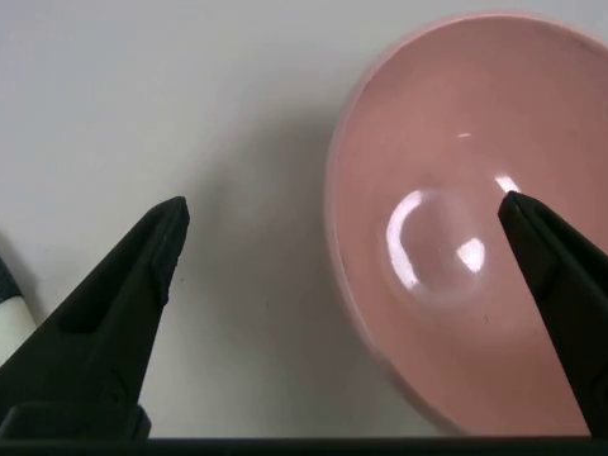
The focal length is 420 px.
distance camera pixel (185, 107)
a) 29.7 cm
b) 60.9 cm
c) 20.8 cm
d) 42.5 cm
Answer:
c) 20.8 cm
Need depth of pixel (284, 426) from the camera.
a) 7.4 cm
b) 27.3 cm
c) 17.7 cm
d) 11.4 cm
Answer:
c) 17.7 cm
I'd like the distance from the camera to pixel (148, 234).
a) 10.9 cm
b) 30.4 cm
c) 21.6 cm
d) 15.3 cm
Answer:
a) 10.9 cm
